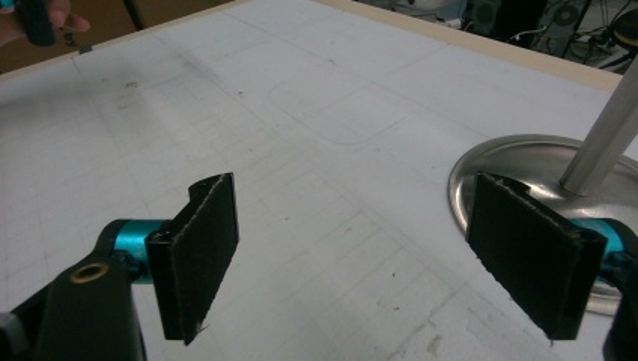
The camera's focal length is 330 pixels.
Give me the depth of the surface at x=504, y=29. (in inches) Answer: 57.6 in
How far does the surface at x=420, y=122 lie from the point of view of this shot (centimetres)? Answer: 29.4 cm
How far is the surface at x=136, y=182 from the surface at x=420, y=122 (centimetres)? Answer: 25.3 cm
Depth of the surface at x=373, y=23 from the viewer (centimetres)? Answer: 47.4 cm
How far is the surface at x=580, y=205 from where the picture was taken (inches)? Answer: 7.8 in
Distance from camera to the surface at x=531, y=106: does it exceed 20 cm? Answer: yes
